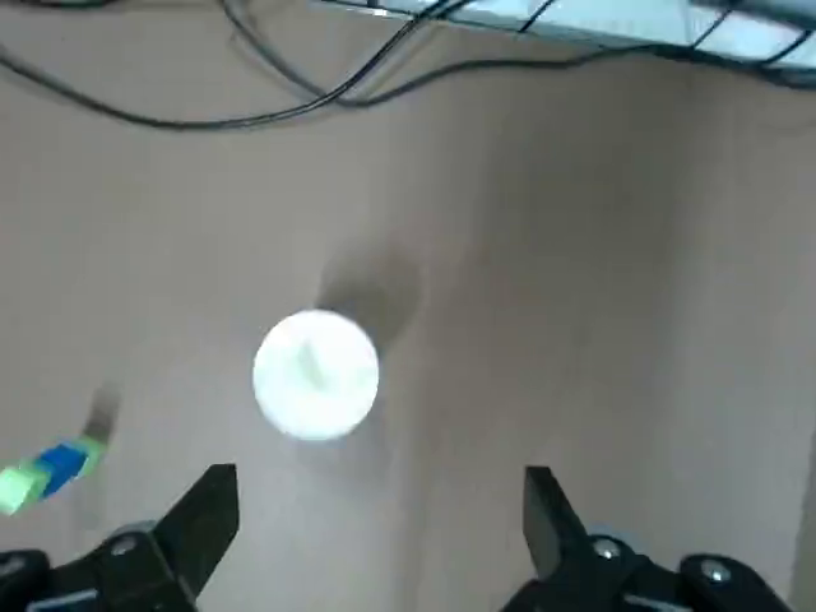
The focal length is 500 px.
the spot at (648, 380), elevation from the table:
0 mm.
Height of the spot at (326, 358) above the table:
92 mm.
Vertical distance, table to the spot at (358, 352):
93 mm.
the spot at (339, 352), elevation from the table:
93 mm.
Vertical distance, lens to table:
371 mm.
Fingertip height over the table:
214 mm.
